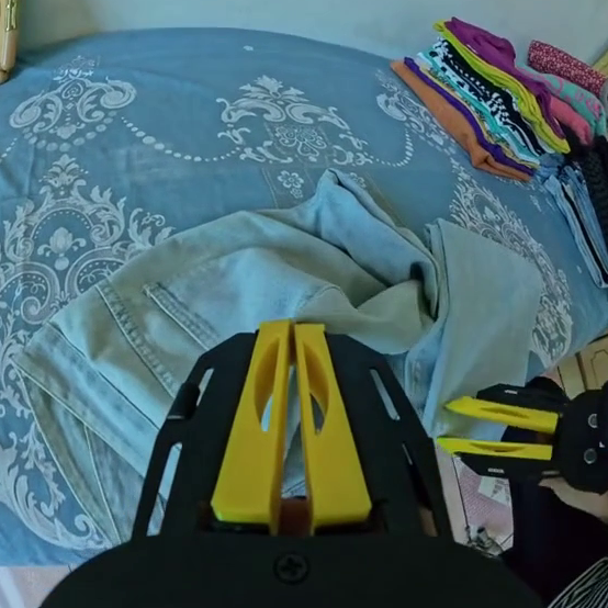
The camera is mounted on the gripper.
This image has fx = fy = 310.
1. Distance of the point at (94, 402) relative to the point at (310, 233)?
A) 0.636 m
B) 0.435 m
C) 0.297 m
C)
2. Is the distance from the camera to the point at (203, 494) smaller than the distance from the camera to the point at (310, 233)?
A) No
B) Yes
B)
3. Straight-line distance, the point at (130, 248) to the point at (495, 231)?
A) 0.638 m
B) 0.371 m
A)
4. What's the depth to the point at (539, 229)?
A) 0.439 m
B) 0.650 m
B)
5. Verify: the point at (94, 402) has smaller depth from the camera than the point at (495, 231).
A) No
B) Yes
B)
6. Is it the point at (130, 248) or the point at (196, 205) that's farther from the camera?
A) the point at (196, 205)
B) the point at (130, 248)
A)
